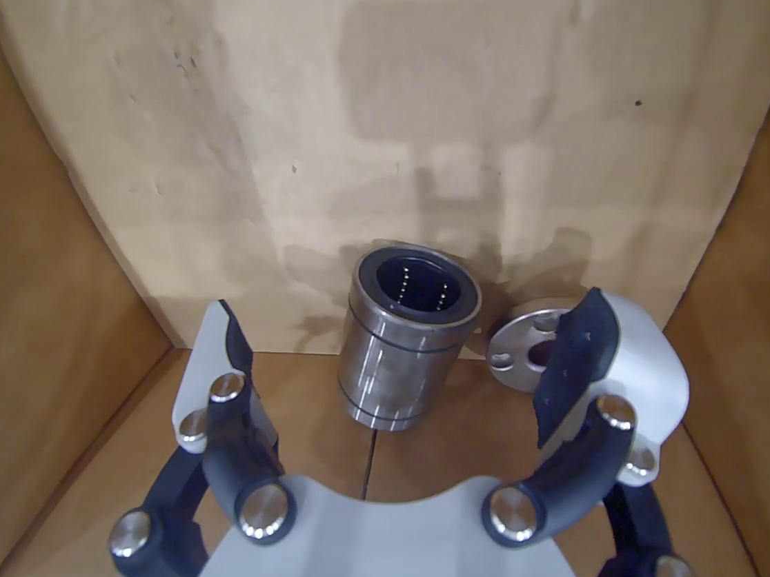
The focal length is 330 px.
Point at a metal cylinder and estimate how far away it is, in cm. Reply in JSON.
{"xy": [400, 336], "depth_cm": 11.3}
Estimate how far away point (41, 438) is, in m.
0.140
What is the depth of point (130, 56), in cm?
11.5
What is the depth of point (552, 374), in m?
0.098
